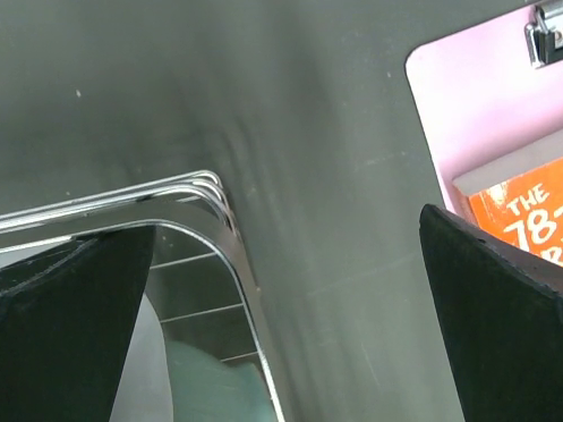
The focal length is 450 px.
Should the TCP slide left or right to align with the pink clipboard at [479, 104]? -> Confirmed: right.
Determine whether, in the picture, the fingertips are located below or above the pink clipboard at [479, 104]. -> The fingertips appear below the pink clipboard at [479, 104] in the picture.
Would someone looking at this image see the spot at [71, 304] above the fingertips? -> No.
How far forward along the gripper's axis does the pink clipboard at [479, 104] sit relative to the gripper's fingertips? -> About 7.8 cm, forward only.
